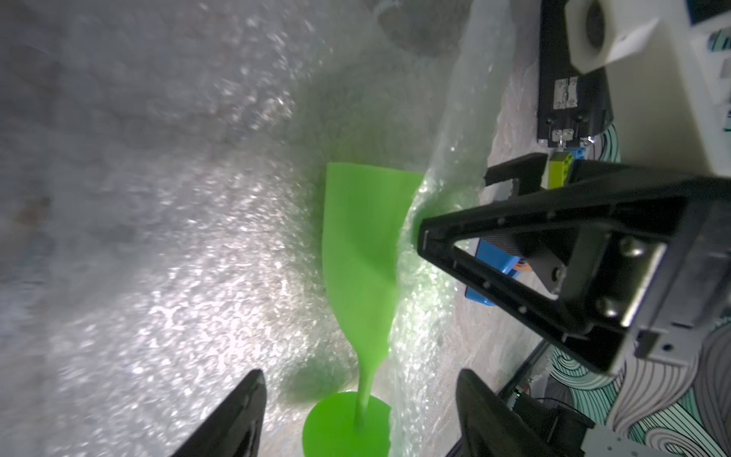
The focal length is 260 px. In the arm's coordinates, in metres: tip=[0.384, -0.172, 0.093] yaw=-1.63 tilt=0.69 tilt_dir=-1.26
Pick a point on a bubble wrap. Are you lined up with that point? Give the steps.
Bubble wrap: pixel (181, 111)
Spot straight below the gripper: (282, 292)
Error right in the image: about -0.040 m
Error up in the image: about 0.092 m
Image right, in the arm's axes = (cos(yaw), sin(yaw)) = (cos(-1.63), sin(-1.63)) = (-0.059, -0.998)
Image up, in the arm's axes = (-sin(yaw), cos(yaw)) = (0.998, -0.059)
Move = error right * image right + error up * image up = -0.040 * (-0.059, -0.998) + 0.092 * (0.998, -0.059) = (0.094, 0.034) m
Goal = tip + move = (0.384, -0.172) + (0.094, 0.034) = (0.478, -0.138) m
Length of the move = sqrt(0.094^2 + 0.034^2) = 0.100 m
Lined up (within 0.02 m)? 0.100 >= 0.02, so no
